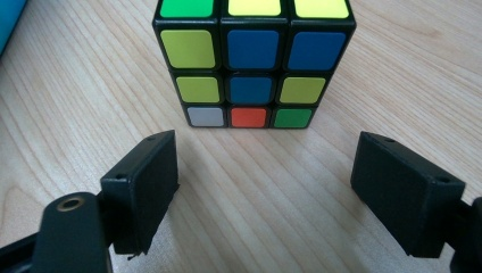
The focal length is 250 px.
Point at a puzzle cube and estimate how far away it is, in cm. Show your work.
Location: (254, 51)
Edge pixels: (167, 64), (337, 64)
Size in pixels = 337 - 167 = 170 px
Real size: about 4.8 cm
Depth = focal length * real size / size in pixels = 250 * 4.8 / 170 = 7.1 cm
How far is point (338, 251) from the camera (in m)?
0.090
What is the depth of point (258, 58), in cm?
6.8
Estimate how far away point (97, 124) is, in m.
0.116
